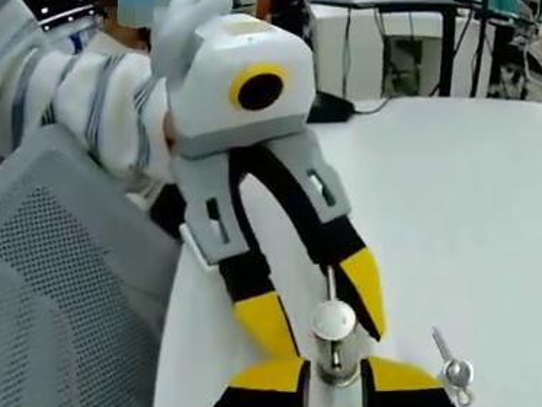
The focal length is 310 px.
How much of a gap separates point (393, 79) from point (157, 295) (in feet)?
7.85

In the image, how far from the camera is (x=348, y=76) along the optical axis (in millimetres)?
1835

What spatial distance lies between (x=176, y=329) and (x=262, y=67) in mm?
179

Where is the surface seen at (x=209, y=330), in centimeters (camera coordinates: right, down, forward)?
(-4.5, 8.6, 19.8)

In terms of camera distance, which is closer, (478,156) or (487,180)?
(487,180)

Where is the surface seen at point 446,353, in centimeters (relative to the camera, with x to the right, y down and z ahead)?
(7.1, 6.3, 10.2)

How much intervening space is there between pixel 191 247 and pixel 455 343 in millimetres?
220

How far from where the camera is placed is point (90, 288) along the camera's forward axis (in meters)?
0.18

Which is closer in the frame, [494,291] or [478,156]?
[494,291]

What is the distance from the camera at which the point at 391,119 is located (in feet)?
1.27

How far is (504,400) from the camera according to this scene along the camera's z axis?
0.11 meters

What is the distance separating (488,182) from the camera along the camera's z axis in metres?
0.26

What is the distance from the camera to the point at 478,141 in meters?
0.32

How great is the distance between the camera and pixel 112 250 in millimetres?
212

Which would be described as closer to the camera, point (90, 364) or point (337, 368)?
point (337, 368)

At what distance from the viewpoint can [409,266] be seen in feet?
0.67

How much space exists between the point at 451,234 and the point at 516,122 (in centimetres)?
29.9
